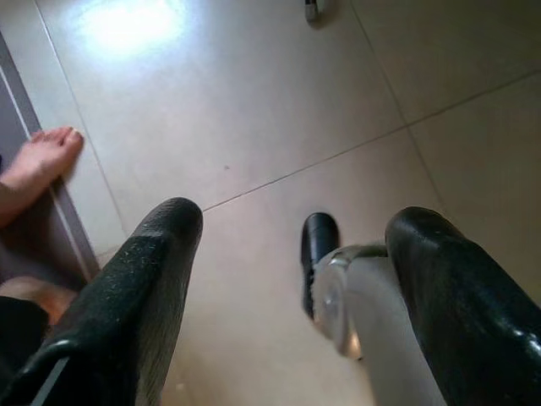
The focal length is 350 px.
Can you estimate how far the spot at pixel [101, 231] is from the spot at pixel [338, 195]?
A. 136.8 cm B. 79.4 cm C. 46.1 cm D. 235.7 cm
C
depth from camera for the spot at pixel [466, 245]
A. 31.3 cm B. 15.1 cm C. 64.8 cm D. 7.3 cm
D
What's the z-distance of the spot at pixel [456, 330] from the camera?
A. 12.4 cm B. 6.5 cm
B
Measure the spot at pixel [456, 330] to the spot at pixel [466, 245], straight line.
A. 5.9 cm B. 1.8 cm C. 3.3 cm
B
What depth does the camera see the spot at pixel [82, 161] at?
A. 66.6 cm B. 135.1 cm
A
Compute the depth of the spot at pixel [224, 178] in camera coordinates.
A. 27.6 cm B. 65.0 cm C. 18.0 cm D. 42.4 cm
B
